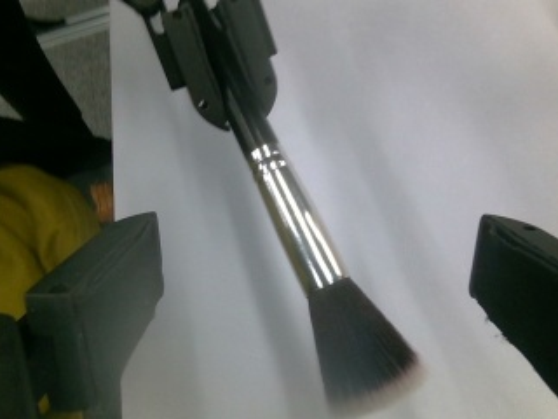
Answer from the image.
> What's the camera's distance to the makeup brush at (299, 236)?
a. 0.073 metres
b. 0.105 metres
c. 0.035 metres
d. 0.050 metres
b
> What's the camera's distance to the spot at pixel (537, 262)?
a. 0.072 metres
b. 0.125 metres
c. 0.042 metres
a
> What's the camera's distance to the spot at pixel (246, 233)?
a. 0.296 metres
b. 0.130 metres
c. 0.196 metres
c
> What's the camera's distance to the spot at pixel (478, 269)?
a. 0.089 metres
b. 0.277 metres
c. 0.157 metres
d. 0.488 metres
a
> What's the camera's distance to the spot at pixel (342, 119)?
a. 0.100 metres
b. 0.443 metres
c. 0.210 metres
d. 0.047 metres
c
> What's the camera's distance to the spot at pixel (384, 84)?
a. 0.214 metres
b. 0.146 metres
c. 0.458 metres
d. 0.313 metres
a
